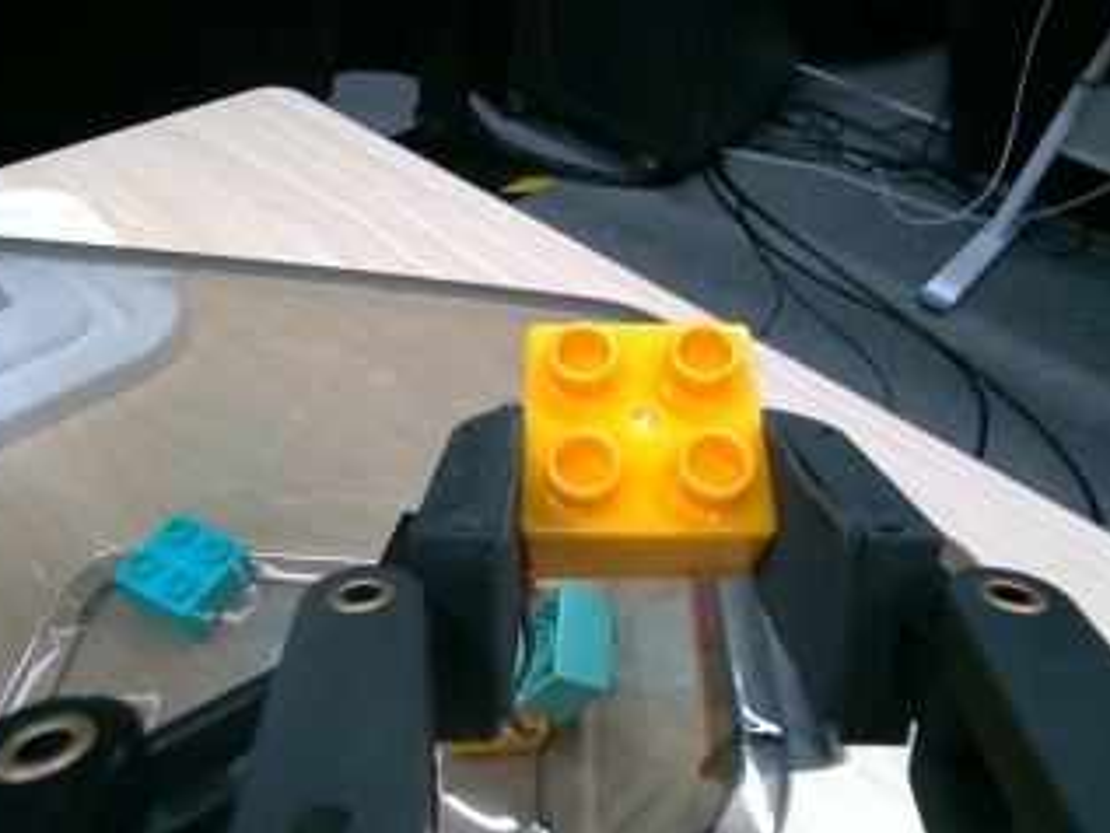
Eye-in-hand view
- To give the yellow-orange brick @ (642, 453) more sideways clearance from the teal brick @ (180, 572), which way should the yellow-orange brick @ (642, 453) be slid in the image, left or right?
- right
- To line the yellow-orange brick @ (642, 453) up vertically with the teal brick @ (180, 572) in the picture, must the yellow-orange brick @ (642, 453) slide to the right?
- no
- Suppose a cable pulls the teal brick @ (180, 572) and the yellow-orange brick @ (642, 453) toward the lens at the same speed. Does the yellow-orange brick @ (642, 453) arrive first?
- yes
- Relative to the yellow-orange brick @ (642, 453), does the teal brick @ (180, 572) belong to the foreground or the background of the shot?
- the background
